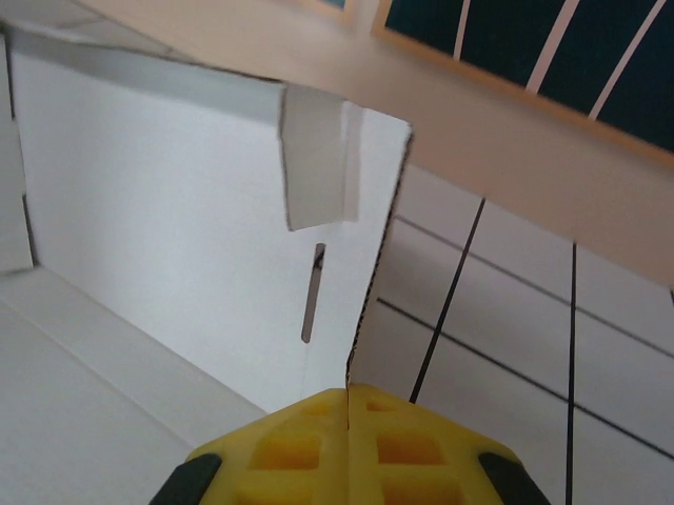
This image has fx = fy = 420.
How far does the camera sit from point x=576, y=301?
About 0.36 m.

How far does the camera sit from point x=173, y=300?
About 0.20 m.

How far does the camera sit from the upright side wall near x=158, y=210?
About 0.17 m.

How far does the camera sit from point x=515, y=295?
About 0.34 m.

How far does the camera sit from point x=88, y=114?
About 0.17 m.

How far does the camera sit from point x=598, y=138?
About 0.36 m.

